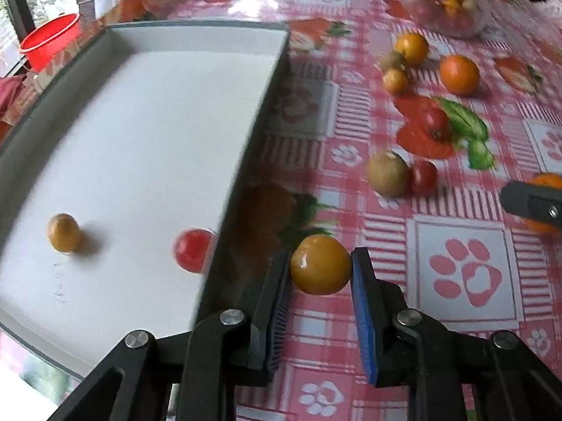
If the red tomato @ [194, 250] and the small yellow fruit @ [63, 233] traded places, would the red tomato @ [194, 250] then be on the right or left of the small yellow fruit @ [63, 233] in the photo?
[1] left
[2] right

[1]

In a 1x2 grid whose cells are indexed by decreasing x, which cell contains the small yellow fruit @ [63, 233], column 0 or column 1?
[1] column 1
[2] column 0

[1]

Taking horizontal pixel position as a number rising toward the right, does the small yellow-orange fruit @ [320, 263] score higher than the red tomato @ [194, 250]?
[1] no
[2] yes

[2]

